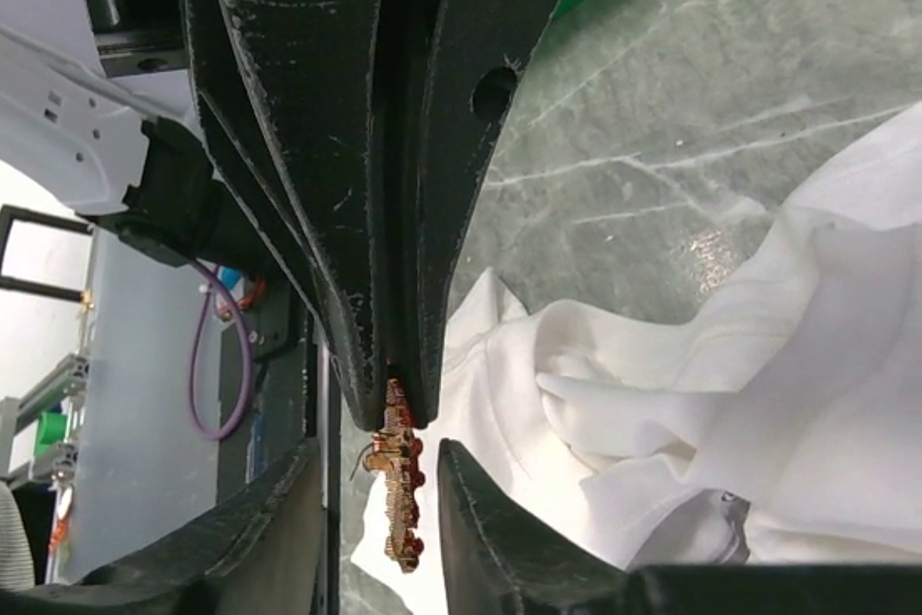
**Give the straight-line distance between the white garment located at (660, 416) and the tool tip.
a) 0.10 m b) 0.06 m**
a

